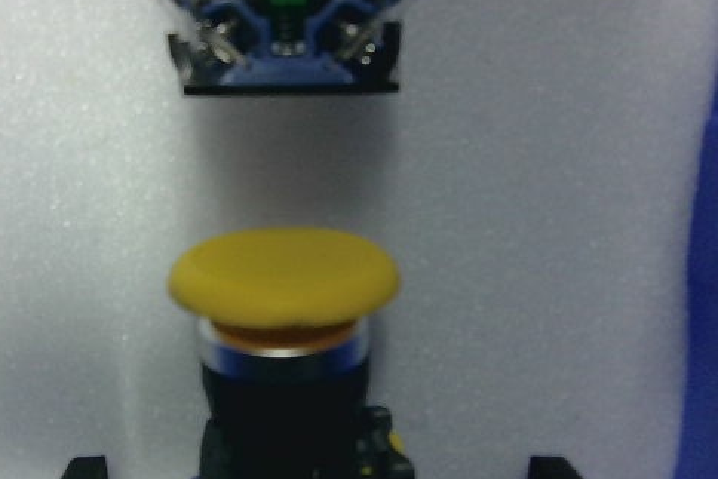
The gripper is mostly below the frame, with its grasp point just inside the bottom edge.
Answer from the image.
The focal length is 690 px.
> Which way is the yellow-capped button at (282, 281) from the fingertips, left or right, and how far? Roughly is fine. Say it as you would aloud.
ten millimetres to the left
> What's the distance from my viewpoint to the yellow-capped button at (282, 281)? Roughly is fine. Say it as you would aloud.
one hundred eleven millimetres
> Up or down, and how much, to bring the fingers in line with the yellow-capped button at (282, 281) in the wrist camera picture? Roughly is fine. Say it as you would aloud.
fifty-three millimetres up
